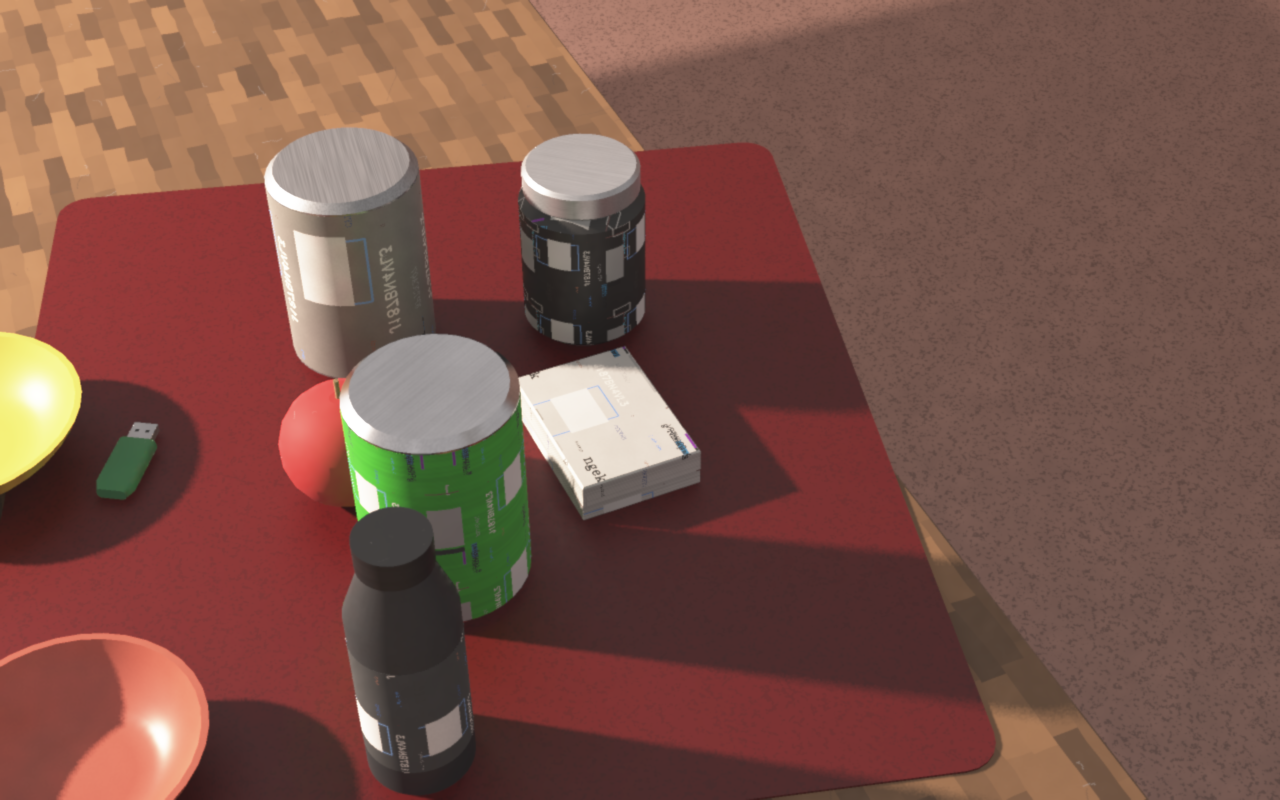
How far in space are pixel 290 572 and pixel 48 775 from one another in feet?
0.453

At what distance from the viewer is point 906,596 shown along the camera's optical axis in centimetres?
74.7

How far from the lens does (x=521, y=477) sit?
711mm

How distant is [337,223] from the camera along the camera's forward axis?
78.8 cm

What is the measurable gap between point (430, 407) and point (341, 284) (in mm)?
159

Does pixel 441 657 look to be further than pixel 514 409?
No

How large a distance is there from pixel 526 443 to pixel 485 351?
4.98 inches

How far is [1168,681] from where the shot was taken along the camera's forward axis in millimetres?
1697

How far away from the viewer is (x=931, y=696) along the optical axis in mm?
705

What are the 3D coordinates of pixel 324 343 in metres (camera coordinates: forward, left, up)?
(0.840, 0.158, 0.028)

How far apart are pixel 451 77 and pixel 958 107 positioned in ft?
5.153

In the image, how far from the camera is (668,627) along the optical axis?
0.734 m

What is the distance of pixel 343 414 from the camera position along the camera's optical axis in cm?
68.0

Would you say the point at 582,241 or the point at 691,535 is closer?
the point at 691,535

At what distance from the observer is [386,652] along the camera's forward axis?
61.1cm

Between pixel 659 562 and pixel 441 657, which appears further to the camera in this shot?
pixel 659 562

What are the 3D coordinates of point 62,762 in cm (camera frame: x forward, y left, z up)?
(67.6, 23.3, -14.6)

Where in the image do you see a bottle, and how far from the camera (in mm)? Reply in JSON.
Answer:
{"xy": [407, 655], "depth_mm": 612}
